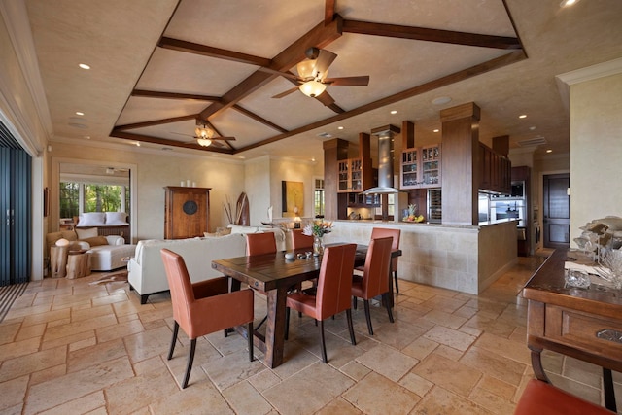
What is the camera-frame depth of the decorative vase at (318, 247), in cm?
318.2
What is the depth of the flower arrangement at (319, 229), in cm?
315.4
